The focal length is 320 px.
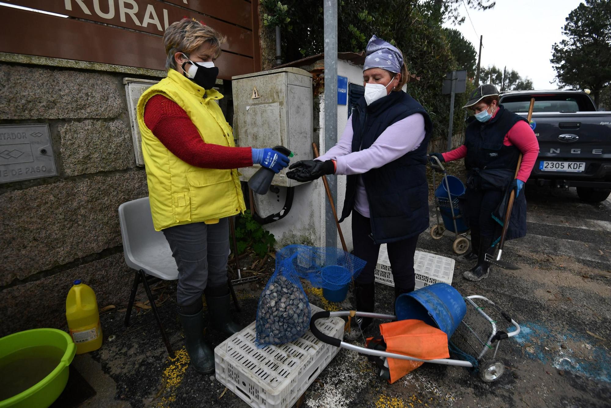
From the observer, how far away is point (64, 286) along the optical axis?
2.57 meters

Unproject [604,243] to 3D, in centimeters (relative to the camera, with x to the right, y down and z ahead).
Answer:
(415, 55, 441)

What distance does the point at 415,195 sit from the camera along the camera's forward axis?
210 cm

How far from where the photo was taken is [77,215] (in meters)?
2.59

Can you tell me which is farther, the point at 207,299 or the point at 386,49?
the point at 207,299

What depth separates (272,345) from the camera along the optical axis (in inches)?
80.2

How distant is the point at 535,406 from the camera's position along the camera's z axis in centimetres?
193

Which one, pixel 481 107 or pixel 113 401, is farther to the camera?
pixel 481 107

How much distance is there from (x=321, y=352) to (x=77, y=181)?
2309 mm

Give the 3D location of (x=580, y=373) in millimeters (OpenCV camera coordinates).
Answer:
(1888, 1163, 2180)

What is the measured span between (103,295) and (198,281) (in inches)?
52.5

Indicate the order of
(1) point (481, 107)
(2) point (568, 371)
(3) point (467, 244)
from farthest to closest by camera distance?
(3) point (467, 244) > (1) point (481, 107) > (2) point (568, 371)

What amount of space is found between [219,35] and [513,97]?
5.90 m

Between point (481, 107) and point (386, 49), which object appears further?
point (481, 107)

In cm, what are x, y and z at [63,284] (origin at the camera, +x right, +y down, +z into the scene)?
(-195, 65, 256)

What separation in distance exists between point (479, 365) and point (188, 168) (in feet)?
7.30

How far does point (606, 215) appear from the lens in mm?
5680

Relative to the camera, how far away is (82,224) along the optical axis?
8.57ft

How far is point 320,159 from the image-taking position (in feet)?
6.93

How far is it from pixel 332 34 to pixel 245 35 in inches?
61.8

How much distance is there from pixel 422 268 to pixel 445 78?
27.5 ft

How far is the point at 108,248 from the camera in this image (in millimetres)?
2795

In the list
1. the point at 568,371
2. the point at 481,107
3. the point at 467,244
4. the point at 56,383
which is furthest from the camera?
the point at 467,244
